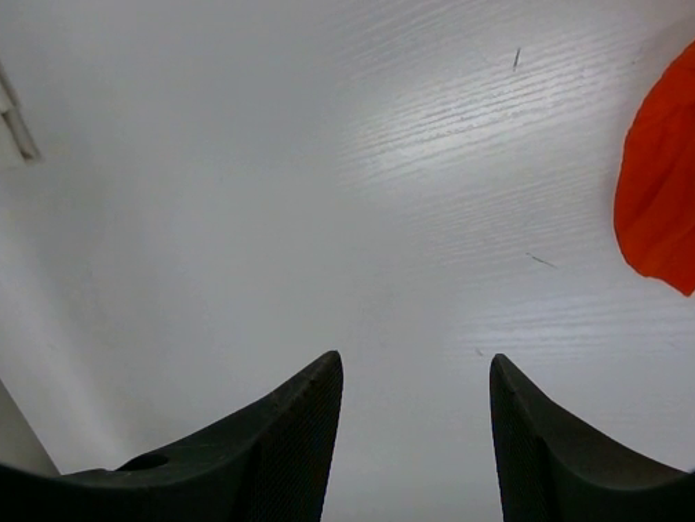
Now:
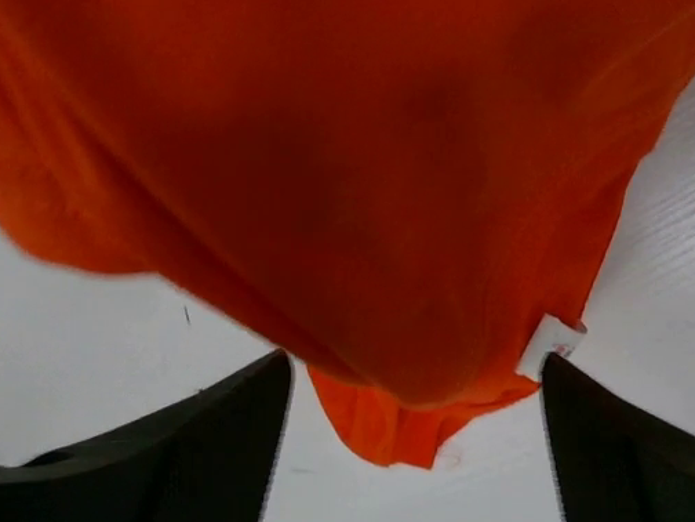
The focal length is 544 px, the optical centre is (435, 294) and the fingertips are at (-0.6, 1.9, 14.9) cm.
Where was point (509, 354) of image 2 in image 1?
out of view
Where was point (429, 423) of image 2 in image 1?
out of view
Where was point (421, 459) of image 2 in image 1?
[684, 282]
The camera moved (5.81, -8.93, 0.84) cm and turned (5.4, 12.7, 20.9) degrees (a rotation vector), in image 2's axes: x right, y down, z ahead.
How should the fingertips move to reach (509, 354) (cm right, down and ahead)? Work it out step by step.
In image 1: out of view, so can't triangulate
Depth by eye: about 16.8 cm
Right of the camera = (x - centre x) * depth / focal length = (509 - 435) * 16.8 / 544 = 2.3 cm
Down from the camera = (y - centre y) * depth / focal length = (354 - 294) * 16.8 / 544 = 1.9 cm
From the fingertips = (right, down, depth) - fingertips = (2.3, 1.9, 16.8) - (-0.6, 1.9, 14.9) = (2.9, 0.0, 1.9) cm
Would the fingertips close on that exact spot? maybe
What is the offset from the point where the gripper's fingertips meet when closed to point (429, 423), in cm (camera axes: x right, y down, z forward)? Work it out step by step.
In image 1: out of view, so can't triangulate
Depth by eye: about 23.8 cm
Right of the camera = (x - centre x) * depth / focal length = (429 - 435) * 23.8 / 544 = -0.3 cm
Down from the camera = (y - centre y) * depth / focal length = (423 - 294) * 23.8 / 544 = 5.6 cm
From the fingertips = (right, down, depth) - fingertips = (-0.3, 5.6, 23.8) - (-0.6, 1.9, 14.9) = (0.3, 3.7, 8.9) cm
Would the fingertips close on that exact spot? no
